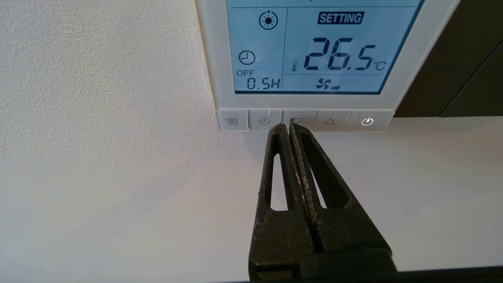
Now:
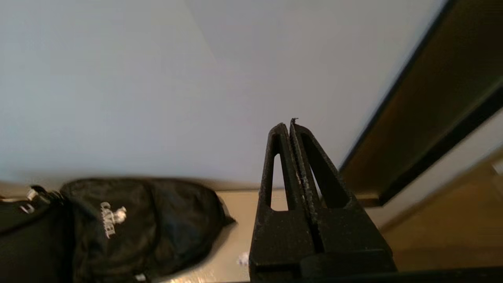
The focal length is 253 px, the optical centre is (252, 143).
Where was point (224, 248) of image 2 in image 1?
out of view
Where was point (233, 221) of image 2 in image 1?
out of view
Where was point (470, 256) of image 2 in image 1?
out of view
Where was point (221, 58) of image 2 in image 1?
hidden
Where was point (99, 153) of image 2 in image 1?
out of view
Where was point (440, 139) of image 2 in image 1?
out of view
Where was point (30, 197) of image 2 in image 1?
out of view
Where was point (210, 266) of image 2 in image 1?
out of view
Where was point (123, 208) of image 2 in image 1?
out of view
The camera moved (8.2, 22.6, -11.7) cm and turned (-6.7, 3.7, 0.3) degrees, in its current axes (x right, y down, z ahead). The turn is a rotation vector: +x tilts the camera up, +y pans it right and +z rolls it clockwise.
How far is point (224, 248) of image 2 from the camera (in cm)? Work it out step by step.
Match in image 1: out of view, so can't triangulate
Depth by eye: about 77.0 cm
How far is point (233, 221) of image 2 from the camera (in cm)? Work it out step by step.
Match in image 1: out of view, so can't triangulate
Depth by eye: about 80.3 cm
